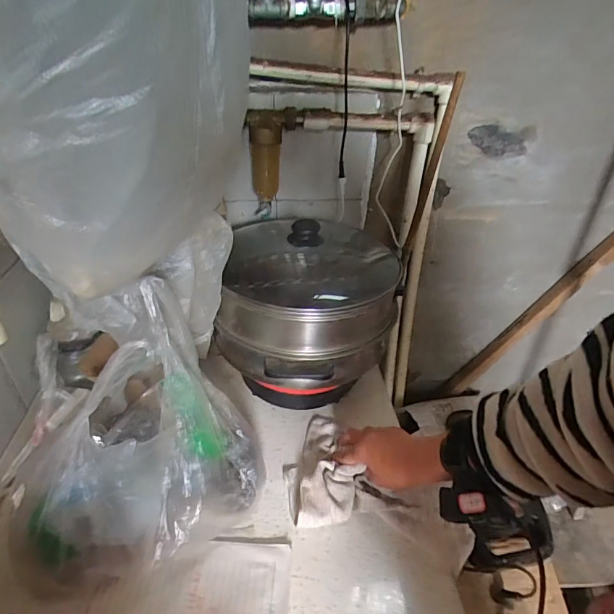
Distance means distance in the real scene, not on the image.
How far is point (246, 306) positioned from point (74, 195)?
314 mm

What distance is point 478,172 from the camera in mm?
844

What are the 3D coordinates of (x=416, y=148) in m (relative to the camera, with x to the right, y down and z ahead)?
(0.202, -0.293, 0.778)

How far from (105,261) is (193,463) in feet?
0.878

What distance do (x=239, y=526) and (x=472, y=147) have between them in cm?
76.8

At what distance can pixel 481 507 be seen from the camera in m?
0.430

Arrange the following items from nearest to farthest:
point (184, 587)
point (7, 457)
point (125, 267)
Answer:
point (125, 267) < point (184, 587) < point (7, 457)

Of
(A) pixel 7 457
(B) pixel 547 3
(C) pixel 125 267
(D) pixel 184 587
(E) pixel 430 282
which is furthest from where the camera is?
(E) pixel 430 282

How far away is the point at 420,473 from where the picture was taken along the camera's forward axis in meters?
0.498

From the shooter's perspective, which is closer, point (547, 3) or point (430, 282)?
point (547, 3)

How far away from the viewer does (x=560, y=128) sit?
80.1 centimetres

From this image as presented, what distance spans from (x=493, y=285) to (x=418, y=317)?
193 millimetres

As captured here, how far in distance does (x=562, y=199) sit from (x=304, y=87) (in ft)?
1.953

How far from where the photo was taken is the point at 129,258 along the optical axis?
364 mm

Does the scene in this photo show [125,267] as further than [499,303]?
No

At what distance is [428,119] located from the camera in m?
0.746

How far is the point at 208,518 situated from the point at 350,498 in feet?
0.622

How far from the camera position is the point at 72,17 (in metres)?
0.194

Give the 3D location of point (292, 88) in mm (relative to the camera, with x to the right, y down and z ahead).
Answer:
(-25, -389, 752)

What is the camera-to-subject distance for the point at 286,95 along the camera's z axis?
76.3cm

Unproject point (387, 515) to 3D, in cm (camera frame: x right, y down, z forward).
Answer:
(10.5, 27.5, 55.6)

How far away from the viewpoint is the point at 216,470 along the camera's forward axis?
0.517 metres

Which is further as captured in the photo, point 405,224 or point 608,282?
point 608,282
